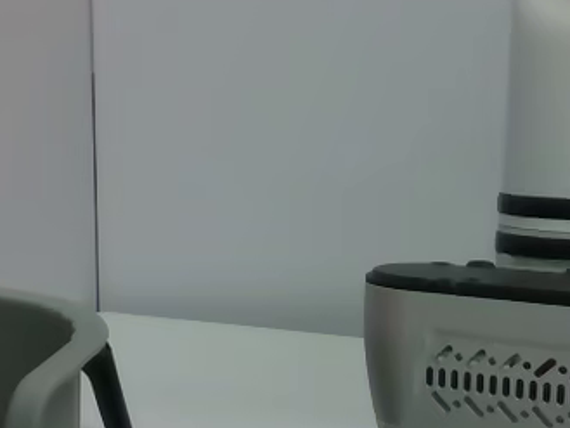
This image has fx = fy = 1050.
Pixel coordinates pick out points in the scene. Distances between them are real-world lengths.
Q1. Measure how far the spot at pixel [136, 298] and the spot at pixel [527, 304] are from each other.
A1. 70 cm

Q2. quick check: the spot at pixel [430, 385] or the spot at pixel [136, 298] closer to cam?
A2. The spot at pixel [430, 385]

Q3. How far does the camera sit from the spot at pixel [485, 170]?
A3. 88 cm

